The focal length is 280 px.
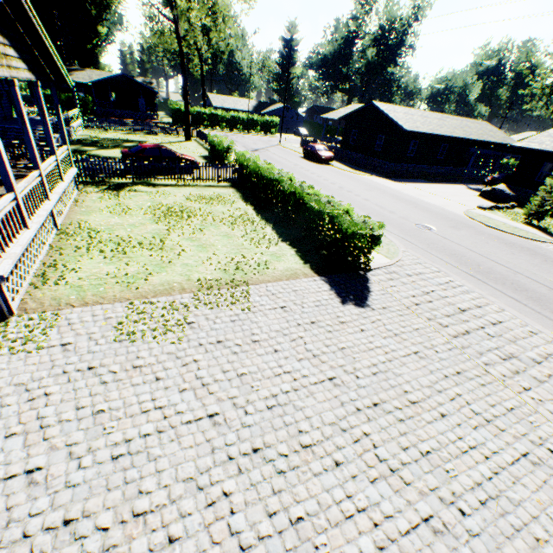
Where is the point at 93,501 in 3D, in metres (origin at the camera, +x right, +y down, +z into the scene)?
(-2.41, 2.97, 3.65)

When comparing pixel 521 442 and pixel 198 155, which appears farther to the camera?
pixel 198 155

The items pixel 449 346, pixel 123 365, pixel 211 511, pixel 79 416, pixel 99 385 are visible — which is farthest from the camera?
pixel 449 346

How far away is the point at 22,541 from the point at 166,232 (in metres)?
9.27

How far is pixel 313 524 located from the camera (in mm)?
3732

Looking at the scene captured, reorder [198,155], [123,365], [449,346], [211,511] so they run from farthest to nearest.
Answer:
[198,155] → [449,346] → [123,365] → [211,511]

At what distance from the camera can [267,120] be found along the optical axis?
53969 mm

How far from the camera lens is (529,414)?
5680 mm

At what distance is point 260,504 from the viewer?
385 centimetres

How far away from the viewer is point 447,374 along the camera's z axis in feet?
20.8

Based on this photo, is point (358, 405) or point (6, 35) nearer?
point (358, 405)

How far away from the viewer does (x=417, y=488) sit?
4.25 metres

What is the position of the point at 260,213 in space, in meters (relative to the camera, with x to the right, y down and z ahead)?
(-0.82, -3.23, 14.25)

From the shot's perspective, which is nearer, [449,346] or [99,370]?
[99,370]

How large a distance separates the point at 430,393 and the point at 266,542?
419 cm

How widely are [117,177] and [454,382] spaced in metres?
18.2

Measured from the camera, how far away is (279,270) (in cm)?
952

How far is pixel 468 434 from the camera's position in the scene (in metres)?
5.14

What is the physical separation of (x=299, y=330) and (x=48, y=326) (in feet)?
18.7

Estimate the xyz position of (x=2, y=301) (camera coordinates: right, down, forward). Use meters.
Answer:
(-5.92, 0.53, 5.96)

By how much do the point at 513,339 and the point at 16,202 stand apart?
1373cm

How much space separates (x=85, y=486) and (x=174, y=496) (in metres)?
1.21

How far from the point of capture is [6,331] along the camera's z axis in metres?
5.83
